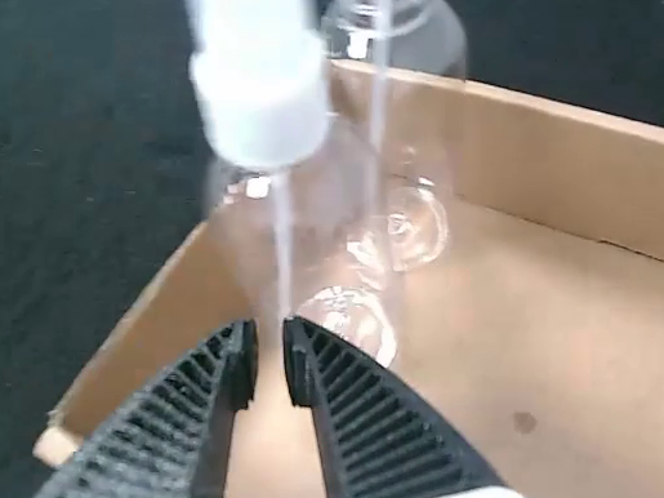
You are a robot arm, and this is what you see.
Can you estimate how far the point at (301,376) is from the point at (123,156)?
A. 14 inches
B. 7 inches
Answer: B
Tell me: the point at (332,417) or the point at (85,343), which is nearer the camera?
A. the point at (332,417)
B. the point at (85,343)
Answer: A
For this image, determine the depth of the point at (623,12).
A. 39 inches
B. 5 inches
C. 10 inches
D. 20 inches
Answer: C
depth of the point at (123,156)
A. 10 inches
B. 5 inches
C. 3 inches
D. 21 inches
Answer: A
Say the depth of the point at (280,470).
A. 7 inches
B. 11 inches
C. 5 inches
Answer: A
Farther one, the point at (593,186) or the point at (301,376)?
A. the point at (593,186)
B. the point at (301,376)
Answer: A
